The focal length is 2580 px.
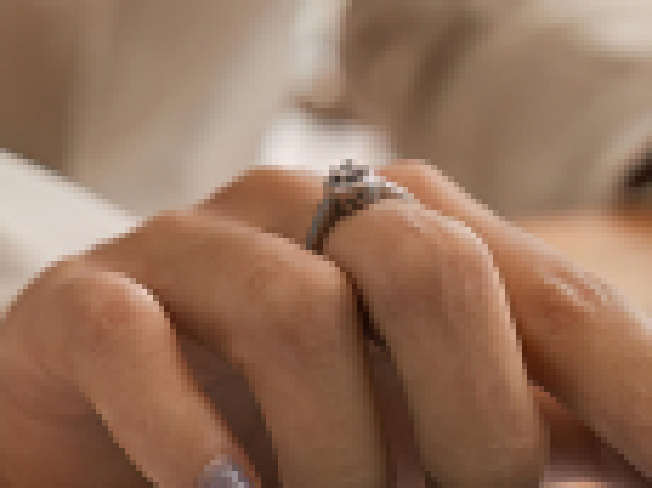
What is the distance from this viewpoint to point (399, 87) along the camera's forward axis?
3.11 ft

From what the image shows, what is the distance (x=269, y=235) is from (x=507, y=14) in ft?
1.63

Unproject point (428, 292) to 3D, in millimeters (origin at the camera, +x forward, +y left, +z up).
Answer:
(382, -15, -7)

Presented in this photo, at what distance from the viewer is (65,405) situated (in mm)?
415

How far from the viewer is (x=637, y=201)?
805 millimetres

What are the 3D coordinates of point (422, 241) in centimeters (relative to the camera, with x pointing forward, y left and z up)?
(39, -1, 0)

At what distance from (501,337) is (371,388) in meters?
0.02

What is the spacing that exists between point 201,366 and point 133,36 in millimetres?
414

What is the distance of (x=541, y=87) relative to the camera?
839 mm

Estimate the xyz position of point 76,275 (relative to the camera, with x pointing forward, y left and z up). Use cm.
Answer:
(41, 4, 0)

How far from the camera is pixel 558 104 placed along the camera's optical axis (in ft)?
2.72

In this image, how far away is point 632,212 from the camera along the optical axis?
764 mm

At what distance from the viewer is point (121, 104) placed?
0.83 m

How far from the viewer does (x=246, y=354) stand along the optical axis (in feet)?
1.26

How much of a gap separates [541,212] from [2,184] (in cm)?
36

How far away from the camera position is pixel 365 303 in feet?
1.28
